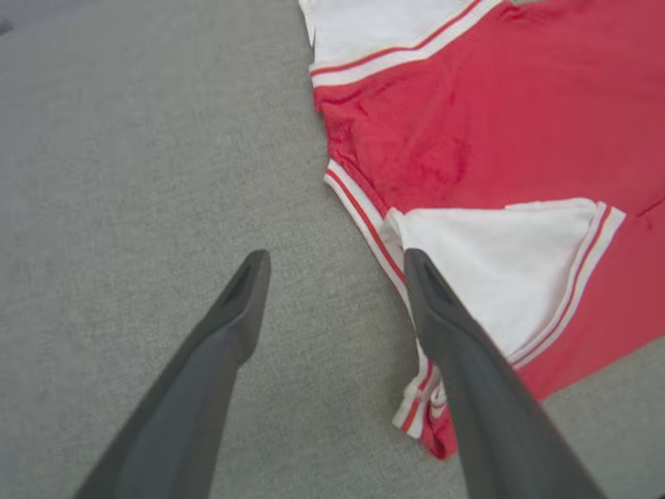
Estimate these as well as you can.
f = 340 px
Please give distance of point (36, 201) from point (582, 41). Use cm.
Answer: Approx. 40.5 centimeters.
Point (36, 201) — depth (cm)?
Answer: Approx. 20.7 centimeters.
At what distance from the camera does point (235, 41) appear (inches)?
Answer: Approx. 9.7 inches.
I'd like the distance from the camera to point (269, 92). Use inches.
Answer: Approx. 9.1 inches.
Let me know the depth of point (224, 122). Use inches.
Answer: Approx. 8.8 inches.
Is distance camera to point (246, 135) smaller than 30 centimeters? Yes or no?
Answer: Yes.
